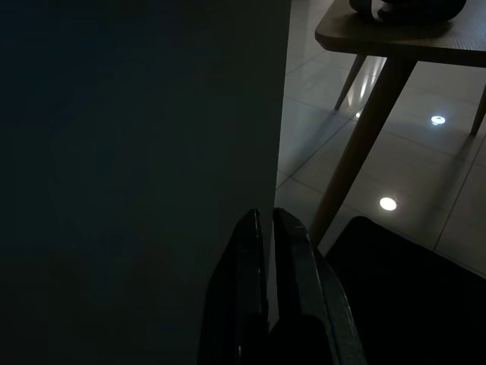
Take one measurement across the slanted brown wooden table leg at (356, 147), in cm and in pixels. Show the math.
Real size ≈ 4.7 cm
Endpoints: (348, 143), (368, 154)
Size in pixels = √((368 − 348)² + (154 − 143)²) = 23 px
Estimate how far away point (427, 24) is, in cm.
46.5
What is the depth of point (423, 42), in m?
0.427
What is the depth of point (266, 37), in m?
0.297
